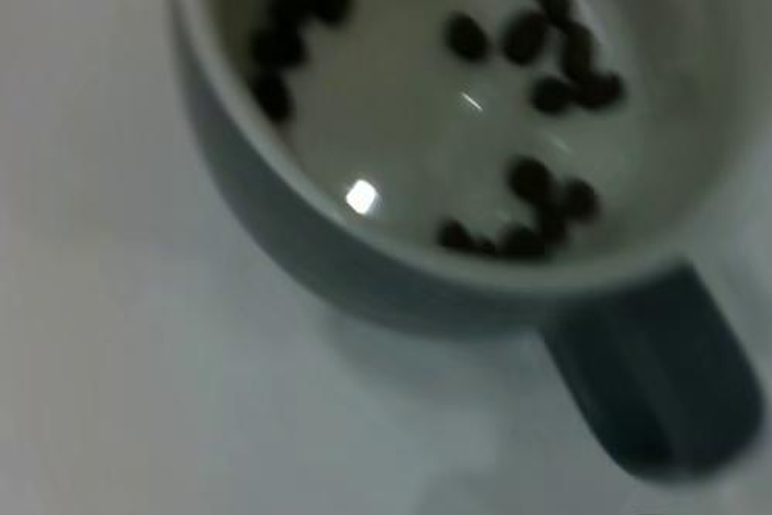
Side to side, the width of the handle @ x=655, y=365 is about 39 mm.
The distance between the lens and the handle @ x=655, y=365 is 206 mm.
